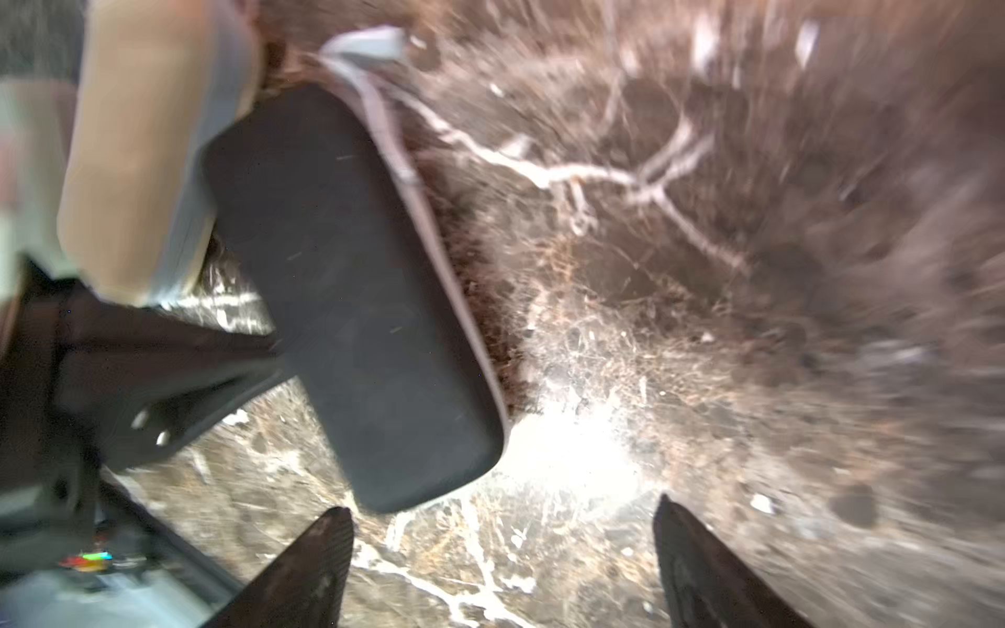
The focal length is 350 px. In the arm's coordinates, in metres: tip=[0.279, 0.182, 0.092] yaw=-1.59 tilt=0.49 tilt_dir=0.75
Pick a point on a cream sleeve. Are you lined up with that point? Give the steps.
Cream sleeve: pixel (135, 163)
Going straight down, the gripper lands at: (567, 417)
Error right in the image ≈ -0.223 m
Error up in the image ≈ 0.116 m
Image right, in the arm's axes = (cos(yaw), sin(yaw)) = (cos(-1.59), sin(-1.59)) = (-0.019, -1.000)
Image up, in the arm's axes = (-sin(yaw), cos(yaw)) = (1.000, -0.019)
Move = error right × image right + error up × image up = -0.223 × (-0.019, -1.000) + 0.116 × (1.000, -0.019) = (0.120, 0.221) m
New position = tip + move = (0.279, 0.182) + (0.120, 0.221) = (0.399, 0.403) m
Distance to move = √(0.120² + 0.221²) = 0.251 m
Lined up (within 0.02 m)? 0.251 ≥ 0.02, so no
